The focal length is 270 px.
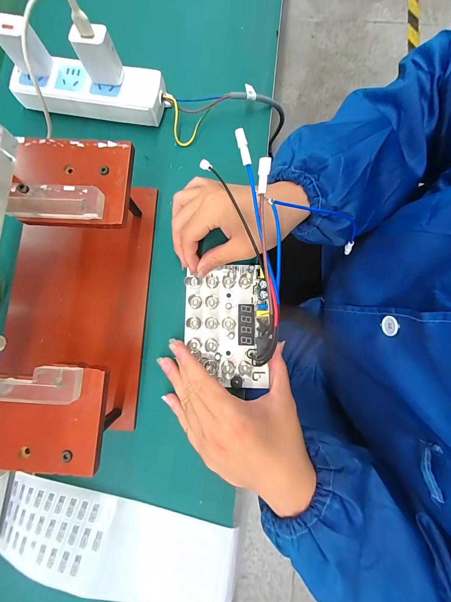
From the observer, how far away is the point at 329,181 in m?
0.24

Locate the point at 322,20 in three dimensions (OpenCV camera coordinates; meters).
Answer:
(0.417, -1.214, 1.088)

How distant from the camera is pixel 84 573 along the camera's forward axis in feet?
0.82

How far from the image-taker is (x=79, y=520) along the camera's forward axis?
0.871ft

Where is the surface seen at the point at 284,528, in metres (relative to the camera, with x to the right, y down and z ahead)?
(0.048, 0.186, 0.250)

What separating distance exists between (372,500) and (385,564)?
4.4 cm

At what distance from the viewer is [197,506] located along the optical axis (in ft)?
0.94

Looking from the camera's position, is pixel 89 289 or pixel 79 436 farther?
pixel 89 289

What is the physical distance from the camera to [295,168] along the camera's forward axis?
0.25 meters

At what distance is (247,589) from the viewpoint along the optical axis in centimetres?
100.2

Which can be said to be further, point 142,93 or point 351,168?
point 142,93

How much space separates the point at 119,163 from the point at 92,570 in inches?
13.46

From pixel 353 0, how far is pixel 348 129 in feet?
4.89

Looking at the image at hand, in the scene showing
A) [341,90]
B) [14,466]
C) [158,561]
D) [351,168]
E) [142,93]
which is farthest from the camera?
[341,90]

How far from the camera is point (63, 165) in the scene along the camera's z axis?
21.0cm

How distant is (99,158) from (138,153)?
0.371 ft

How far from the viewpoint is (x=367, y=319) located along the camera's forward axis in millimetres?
319

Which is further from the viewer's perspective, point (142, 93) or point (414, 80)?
point (142, 93)

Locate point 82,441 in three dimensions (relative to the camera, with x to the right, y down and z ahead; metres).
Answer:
(-0.099, 0.095, 0.196)

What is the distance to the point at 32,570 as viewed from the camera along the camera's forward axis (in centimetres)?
25.0

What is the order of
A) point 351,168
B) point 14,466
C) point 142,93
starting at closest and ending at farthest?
point 14,466, point 351,168, point 142,93

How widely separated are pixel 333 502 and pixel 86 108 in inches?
17.93

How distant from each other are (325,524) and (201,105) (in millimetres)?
414
